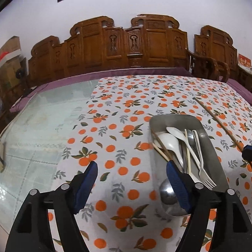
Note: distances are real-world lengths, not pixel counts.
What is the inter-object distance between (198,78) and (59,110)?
0.763m

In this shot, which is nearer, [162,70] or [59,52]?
[162,70]

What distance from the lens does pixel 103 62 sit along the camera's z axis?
3.775 feet

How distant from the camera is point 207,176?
176 millimetres

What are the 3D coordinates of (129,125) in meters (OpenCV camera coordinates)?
(0.010, -0.003, 0.325)

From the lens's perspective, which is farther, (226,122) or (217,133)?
(226,122)

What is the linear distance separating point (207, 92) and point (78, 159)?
586 mm

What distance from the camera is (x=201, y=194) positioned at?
58mm

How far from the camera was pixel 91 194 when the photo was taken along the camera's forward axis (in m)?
0.192

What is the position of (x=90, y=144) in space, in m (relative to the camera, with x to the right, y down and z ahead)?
(-0.090, 0.045, 0.286)

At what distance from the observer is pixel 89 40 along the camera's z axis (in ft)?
3.397

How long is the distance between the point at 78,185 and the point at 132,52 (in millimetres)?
1302

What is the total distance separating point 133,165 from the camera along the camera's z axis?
0.766 feet

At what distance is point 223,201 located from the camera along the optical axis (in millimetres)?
49

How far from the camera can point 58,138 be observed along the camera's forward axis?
0.319 m

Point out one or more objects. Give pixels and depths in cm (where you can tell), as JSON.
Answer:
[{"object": "glass-topped table", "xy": [41, 120]}, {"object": "metal ladle", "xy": [168, 194], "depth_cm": 17.2}, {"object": "long brown chopstick", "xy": [219, 122], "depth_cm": 30.1}, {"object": "metal tray", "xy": [171, 117], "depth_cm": 26.3}, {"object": "tablecloth", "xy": [124, 108], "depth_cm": 38.6}, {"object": "white fork", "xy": [203, 171], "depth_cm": 18.8}]

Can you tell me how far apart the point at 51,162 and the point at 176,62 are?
134.6 centimetres

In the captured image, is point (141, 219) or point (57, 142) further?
point (57, 142)
